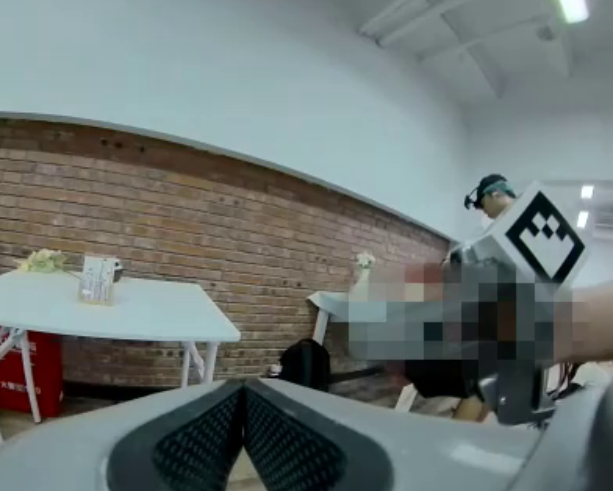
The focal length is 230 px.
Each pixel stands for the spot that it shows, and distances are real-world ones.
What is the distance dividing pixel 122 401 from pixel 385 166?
89.44 inches

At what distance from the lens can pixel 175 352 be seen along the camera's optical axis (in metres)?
1.07

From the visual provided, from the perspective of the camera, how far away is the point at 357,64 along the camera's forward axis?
155.3 centimetres

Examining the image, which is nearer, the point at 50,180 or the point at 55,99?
the point at 55,99

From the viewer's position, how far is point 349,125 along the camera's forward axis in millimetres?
1501

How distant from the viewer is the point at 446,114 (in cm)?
232.5

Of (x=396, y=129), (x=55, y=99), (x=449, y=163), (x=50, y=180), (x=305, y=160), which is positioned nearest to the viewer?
(x=55, y=99)

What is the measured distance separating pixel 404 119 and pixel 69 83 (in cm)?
221.8

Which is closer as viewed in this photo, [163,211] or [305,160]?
[163,211]

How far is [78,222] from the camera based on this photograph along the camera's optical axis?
0.77 m

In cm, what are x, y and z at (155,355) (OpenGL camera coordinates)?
(-78.6, -59.7, -100.9)

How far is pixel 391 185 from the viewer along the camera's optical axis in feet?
5.77

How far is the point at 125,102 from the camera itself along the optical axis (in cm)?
76.5

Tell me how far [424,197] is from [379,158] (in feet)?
2.14

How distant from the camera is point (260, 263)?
1322mm

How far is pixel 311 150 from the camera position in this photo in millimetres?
1336

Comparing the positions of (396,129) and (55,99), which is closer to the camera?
(55,99)

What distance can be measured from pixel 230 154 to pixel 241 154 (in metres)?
0.06

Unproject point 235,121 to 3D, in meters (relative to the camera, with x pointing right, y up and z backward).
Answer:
(-0.326, 0.625, -1.070)

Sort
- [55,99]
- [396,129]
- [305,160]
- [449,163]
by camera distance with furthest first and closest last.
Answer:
[449,163] → [396,129] → [305,160] → [55,99]

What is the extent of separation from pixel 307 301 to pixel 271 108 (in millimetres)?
1167

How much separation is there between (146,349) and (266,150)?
4.055ft

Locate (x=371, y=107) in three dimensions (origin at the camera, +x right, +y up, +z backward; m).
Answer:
(0.498, 0.990, -1.625)
